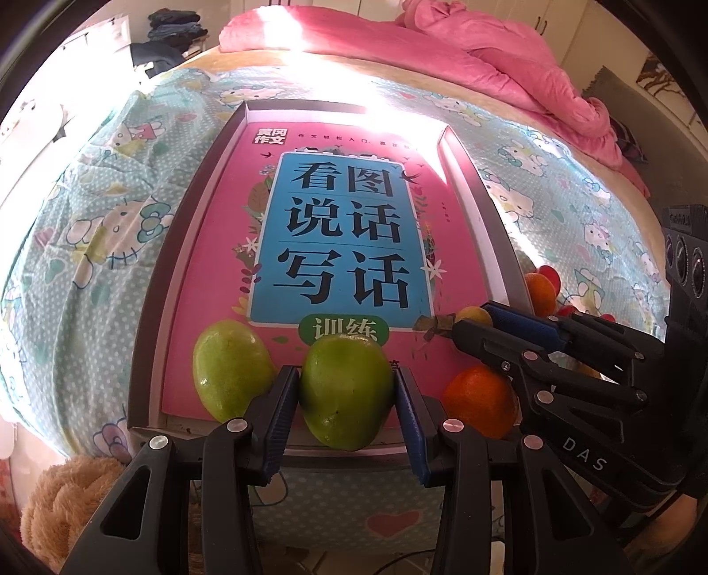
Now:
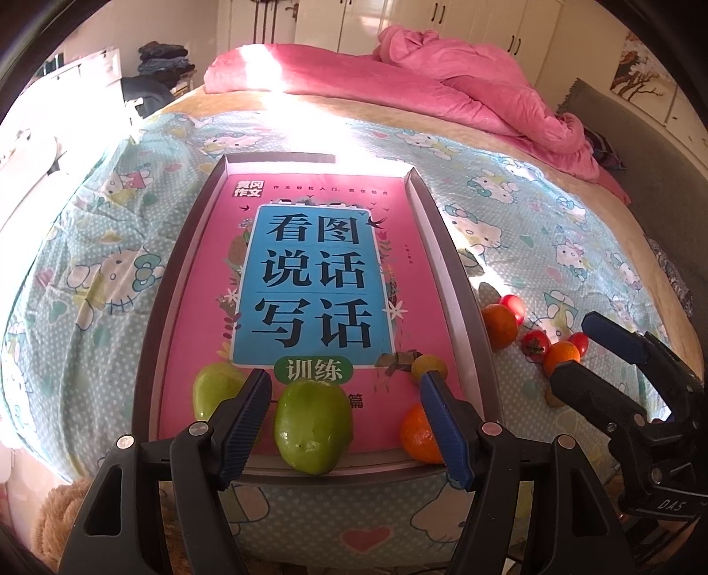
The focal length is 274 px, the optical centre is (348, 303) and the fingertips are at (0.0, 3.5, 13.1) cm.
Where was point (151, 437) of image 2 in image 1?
[152, 408]
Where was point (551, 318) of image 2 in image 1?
[581, 296]
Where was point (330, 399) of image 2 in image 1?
[369, 361]
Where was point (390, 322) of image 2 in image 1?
[428, 281]
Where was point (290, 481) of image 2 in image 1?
[314, 462]
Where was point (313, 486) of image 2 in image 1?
[341, 467]
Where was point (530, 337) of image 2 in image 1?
[565, 311]
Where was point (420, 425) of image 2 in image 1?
[469, 395]
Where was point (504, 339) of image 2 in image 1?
[544, 309]
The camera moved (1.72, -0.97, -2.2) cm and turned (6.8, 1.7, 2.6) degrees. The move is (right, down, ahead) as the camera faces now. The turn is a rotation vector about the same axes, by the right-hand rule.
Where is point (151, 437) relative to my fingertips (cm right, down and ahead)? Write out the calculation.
Same point in image 1: (152, 408)
Lens distortion: too large to triangulate
Estimated depth ≈ 11.9 cm
Right of the camera ≈ -12.0 cm
Down from the camera ≈ 8.2 cm
From the fingertips = (right, down, depth) - fingertips = (-12.0, 8.2, 11.9) - (0.0, 3.5, 13.1) = (-12.0, 4.7, -1.2) cm
Would the fingertips close on that exact spot? no
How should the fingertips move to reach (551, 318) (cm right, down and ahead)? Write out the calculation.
Same point in image 1: (581, 296)
Lens distortion: too large to triangulate
Estimated depth ≈ 24.5 cm
Right of the camera ≈ 22.8 cm
Down from the camera ≈ 1.7 cm
From the fingertips = (right, down, depth) - fingertips = (22.8, 1.7, 24.5) - (0.0, 3.5, 13.1) = (22.8, -1.8, 11.4) cm
Would the fingertips close on that exact spot? no
